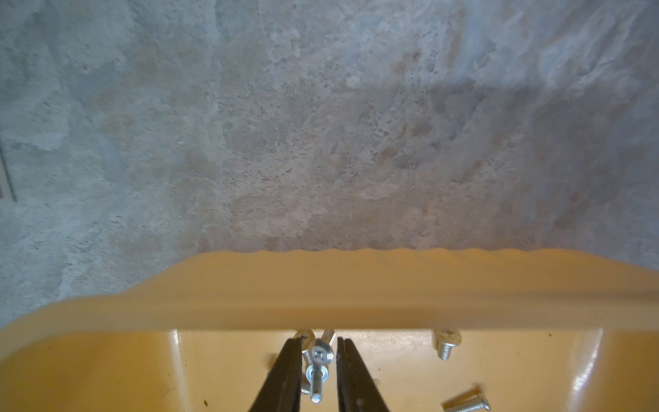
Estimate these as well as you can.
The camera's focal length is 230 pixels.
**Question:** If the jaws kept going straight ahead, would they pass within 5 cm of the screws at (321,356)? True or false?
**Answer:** true

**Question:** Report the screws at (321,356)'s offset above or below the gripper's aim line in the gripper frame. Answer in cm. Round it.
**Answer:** down: 2 cm

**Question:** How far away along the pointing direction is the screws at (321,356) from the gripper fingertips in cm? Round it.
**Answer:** ~1 cm

